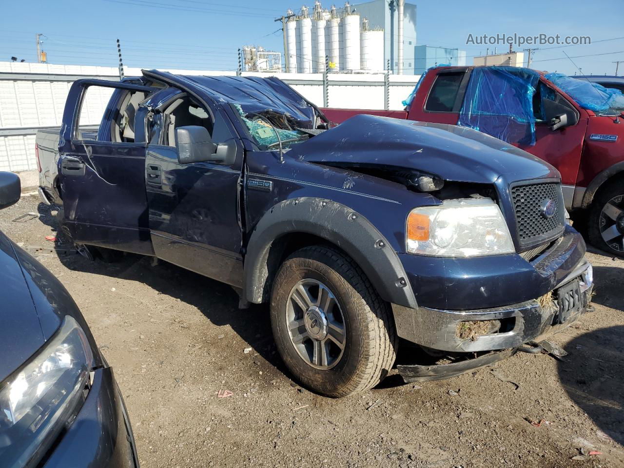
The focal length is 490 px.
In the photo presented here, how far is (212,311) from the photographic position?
411 cm

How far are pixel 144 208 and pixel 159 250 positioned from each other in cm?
37

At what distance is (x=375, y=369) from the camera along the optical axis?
2.58 meters

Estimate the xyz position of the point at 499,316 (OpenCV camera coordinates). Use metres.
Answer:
(0.90, 0.39, 2.37)

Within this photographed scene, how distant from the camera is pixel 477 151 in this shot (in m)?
2.76

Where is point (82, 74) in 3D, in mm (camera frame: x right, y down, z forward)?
(-5032, -3484, 10789)

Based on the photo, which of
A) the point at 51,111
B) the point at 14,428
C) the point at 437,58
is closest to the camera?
the point at 14,428

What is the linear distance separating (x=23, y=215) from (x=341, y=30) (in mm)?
38551

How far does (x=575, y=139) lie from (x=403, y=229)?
4104 millimetres

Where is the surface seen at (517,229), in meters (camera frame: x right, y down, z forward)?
(1.07, -0.02, 2.57)

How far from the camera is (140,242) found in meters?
4.09

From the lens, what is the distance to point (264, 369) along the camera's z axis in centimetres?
321

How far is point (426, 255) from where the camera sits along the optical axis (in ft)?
7.75

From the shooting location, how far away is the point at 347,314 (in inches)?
101

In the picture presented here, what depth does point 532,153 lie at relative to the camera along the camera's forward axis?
5836 millimetres

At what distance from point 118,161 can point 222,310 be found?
1503 millimetres

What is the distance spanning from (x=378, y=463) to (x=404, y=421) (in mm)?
367

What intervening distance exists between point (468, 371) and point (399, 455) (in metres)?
0.56

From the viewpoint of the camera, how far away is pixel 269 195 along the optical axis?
302 centimetres

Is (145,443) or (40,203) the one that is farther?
(40,203)

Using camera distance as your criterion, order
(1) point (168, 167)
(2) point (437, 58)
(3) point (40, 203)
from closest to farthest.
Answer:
(1) point (168, 167)
(3) point (40, 203)
(2) point (437, 58)

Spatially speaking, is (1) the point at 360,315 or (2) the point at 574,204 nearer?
(1) the point at 360,315

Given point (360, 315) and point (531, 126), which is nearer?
point (360, 315)
